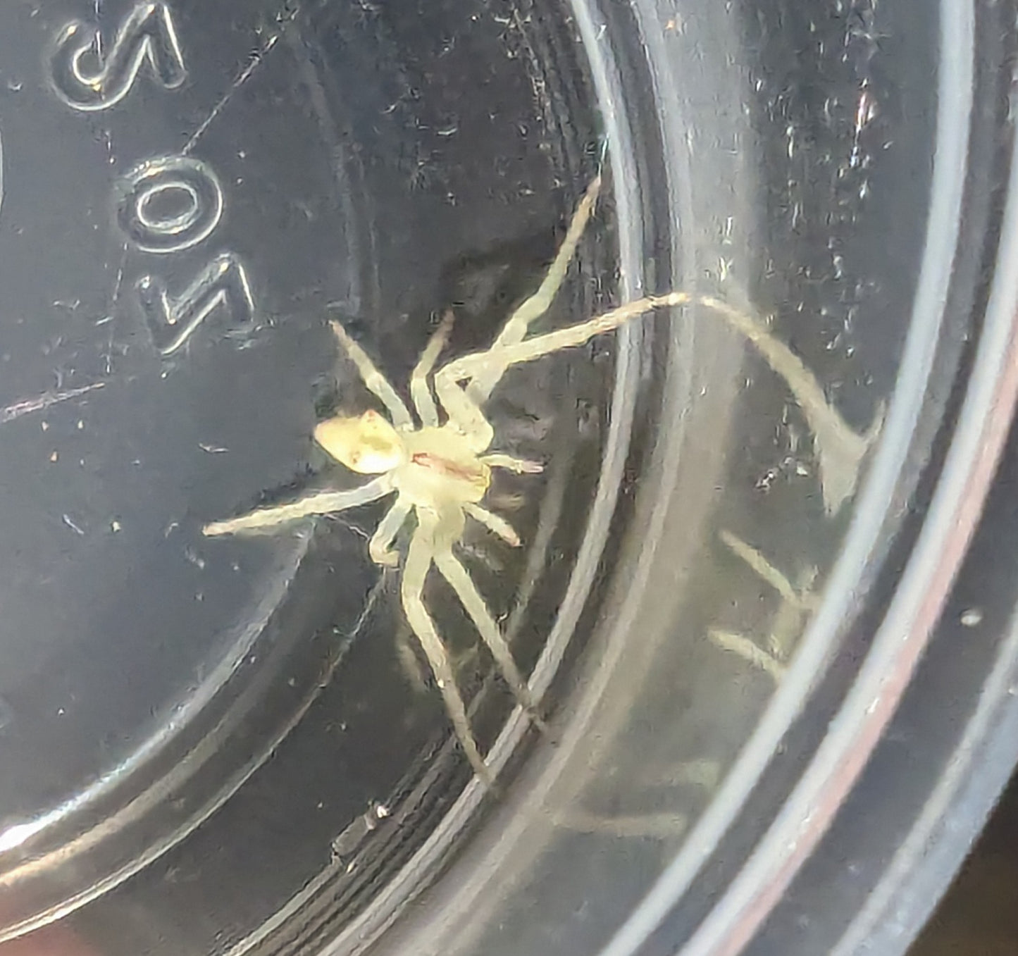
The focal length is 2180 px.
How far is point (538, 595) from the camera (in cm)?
7.3
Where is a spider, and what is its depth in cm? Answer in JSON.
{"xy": [463, 461], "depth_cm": 7.5}
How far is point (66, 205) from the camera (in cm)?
7.1
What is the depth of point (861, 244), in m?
0.062
